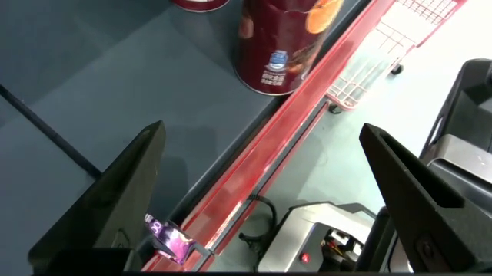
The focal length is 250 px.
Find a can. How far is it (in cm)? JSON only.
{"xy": [284, 26], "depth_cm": 15.4}
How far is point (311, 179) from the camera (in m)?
1.177
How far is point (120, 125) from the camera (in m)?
0.194
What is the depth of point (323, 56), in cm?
24.8
